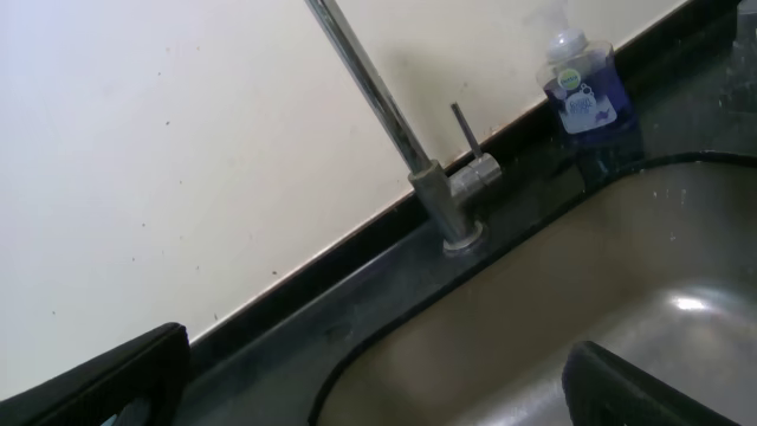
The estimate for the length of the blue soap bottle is 0.127 m.
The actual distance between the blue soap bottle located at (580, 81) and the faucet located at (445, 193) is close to 0.195 m.
